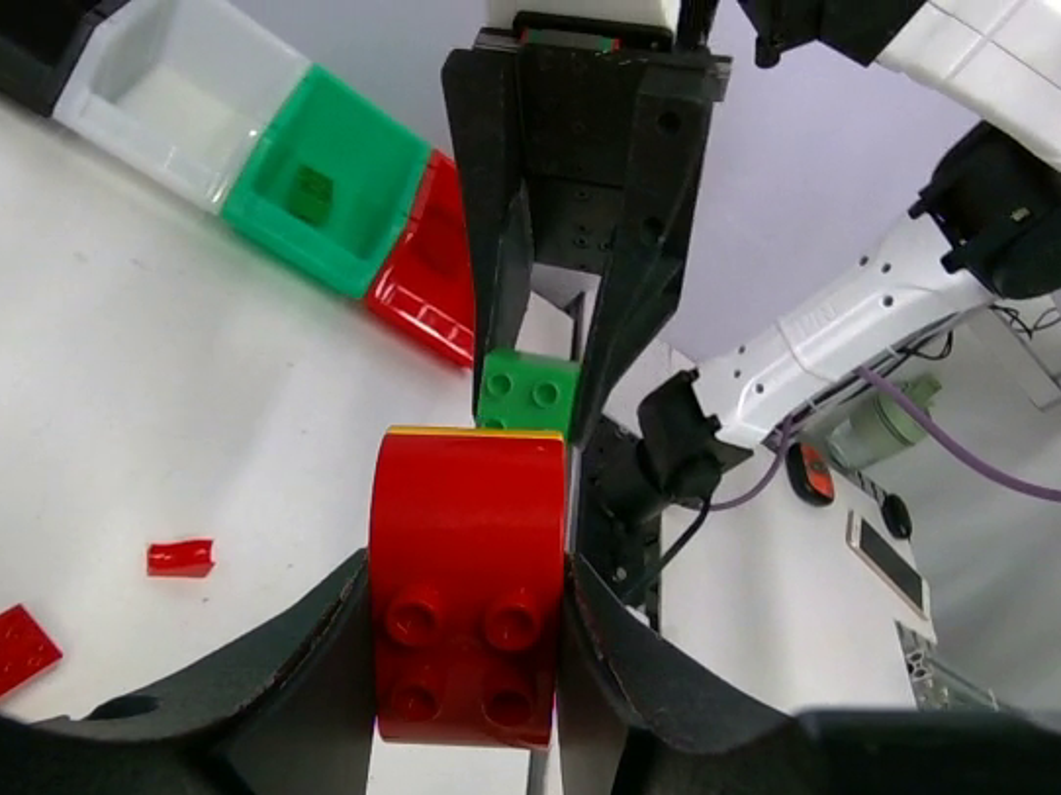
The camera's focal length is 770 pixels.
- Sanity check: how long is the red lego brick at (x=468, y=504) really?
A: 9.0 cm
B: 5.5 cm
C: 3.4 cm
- B
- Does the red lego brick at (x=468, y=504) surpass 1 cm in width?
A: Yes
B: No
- A
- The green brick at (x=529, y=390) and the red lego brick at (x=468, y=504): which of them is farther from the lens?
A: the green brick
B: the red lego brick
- A
